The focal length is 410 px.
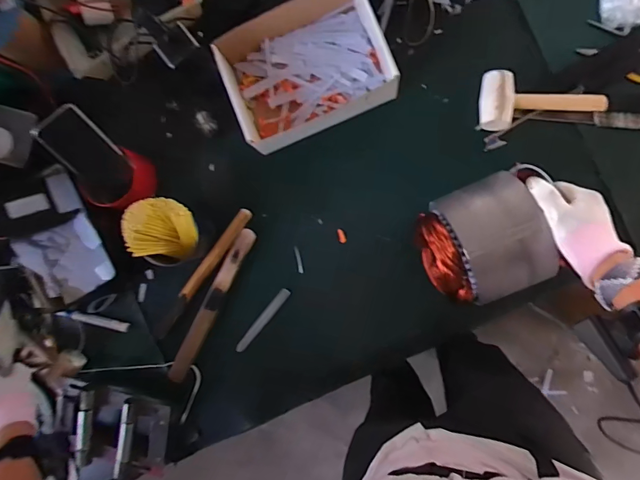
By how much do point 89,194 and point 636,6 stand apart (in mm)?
894

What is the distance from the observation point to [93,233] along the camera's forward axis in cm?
67.6

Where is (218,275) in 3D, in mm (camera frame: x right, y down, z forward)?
(-169, 60, 680)

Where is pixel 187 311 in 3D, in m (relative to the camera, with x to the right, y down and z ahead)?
(-0.226, 0.121, 0.696)

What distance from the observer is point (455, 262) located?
0.514 m

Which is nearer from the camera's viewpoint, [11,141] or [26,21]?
[26,21]

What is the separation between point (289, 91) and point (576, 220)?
45.4 centimetres

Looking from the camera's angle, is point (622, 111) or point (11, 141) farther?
point (11, 141)

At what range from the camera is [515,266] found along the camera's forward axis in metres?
0.508

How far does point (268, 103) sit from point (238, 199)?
16.5 centimetres

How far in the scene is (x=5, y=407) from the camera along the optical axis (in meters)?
0.607

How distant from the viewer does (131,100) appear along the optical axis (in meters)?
0.657

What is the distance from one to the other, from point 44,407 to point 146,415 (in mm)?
193

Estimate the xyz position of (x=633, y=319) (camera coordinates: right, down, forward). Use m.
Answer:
(0.302, 0.076, 0.394)

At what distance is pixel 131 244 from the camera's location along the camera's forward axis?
613 mm

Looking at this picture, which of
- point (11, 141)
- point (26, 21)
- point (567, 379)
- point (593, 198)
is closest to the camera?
point (593, 198)

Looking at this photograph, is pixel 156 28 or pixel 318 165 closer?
pixel 156 28

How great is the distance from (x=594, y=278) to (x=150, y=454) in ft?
2.327

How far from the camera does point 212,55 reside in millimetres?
614

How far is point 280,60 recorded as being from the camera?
2.182 ft

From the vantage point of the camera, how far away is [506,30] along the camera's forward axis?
0.638m

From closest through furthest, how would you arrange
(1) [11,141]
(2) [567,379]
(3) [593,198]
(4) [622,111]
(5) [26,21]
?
(3) [593,198] → (4) [622,111] → (5) [26,21] → (1) [11,141] → (2) [567,379]

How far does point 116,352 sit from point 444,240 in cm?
58.6
